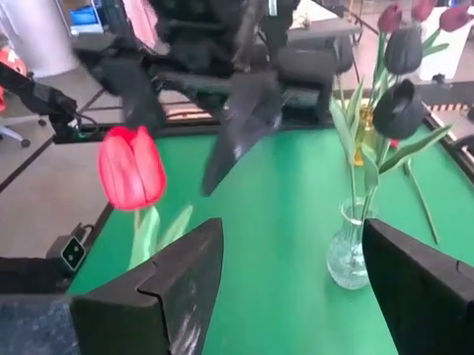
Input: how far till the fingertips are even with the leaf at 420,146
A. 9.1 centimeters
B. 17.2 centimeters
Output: B. 17.2 centimeters
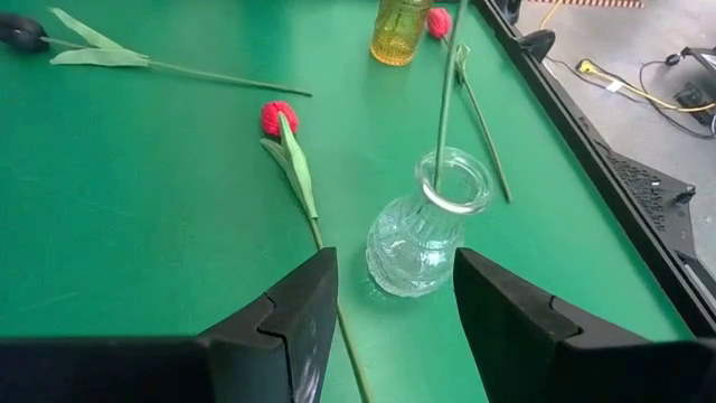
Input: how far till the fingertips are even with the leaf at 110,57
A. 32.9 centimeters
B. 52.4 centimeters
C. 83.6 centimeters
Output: A. 32.9 centimeters
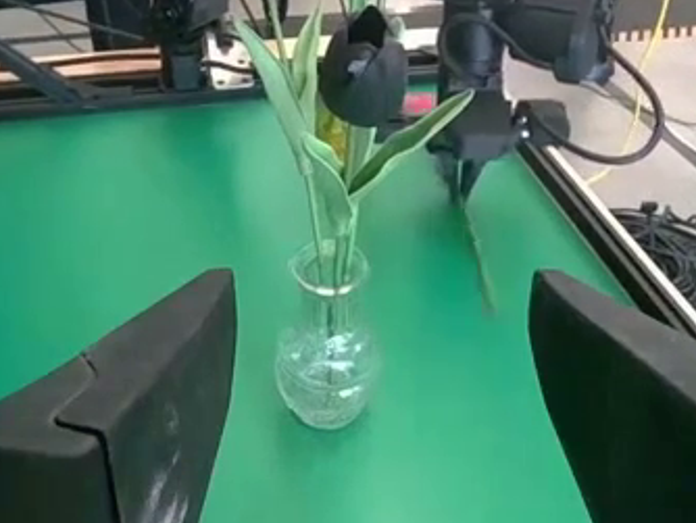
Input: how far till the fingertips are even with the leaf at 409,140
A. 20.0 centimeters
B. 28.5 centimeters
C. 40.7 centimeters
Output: A. 20.0 centimeters
